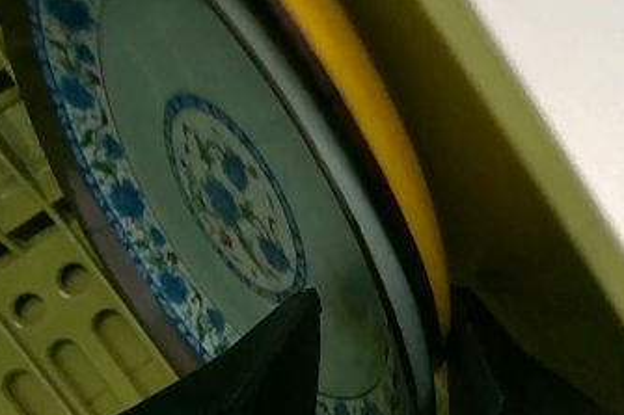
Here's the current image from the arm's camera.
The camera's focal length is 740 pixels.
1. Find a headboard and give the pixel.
I don't see the headboard anywhere in the frame.
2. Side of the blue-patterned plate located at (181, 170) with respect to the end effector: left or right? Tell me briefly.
To grasp the blue-patterned plate located at (181, 170), the jaws have to slide left.
